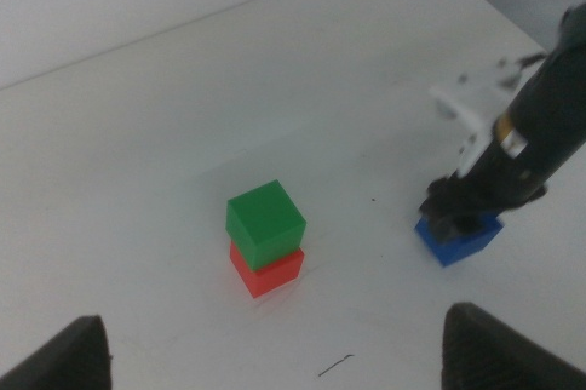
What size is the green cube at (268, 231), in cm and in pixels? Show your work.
Actual size ≈ 6.4 cm
Edge pixels: (249, 191), (281, 256)
Size in the image = √((281 - 249)² + (256 - 191)²) = 72 px
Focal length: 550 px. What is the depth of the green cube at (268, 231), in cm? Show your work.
Distance from the camera = focal length × actual size / size in the image = 550 × 6.4 / 72 = 48.9 cm
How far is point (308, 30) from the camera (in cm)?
74.5
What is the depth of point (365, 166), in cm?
62.5
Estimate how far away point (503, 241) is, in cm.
57.8
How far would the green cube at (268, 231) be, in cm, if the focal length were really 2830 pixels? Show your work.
Distance from the camera = focal length × actual size / size in the image = 2830 × 6.4 / 72 = 251.6 cm
